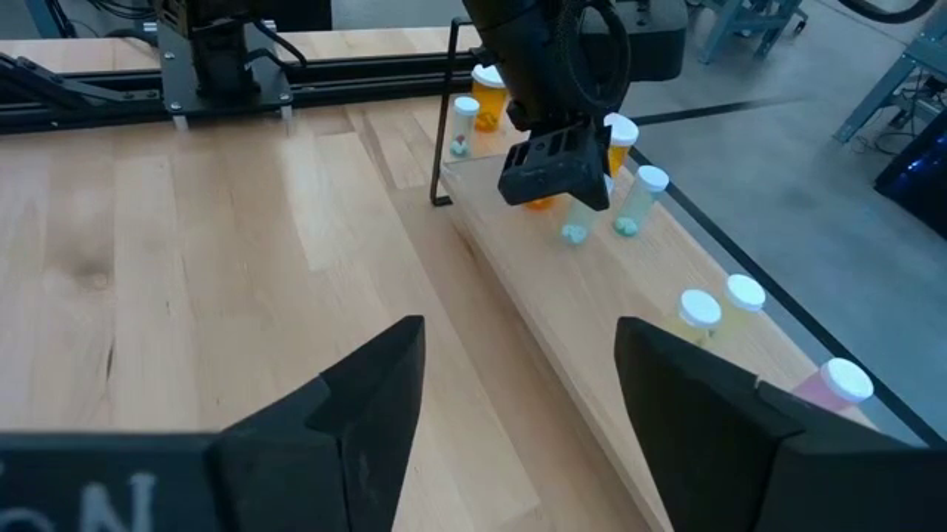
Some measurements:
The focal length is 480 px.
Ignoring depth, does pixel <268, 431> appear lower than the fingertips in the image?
yep
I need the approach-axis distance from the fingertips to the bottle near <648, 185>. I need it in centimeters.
29.1 centimeters
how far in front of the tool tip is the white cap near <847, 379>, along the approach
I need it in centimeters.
14.6 centimeters
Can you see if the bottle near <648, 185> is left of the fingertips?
nope
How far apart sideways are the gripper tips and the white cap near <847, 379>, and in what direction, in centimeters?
right 21.4 centimeters
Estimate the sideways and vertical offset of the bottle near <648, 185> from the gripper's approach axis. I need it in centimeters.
right 13.2 centimeters, down 2.6 centimeters
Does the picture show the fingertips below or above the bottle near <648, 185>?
below
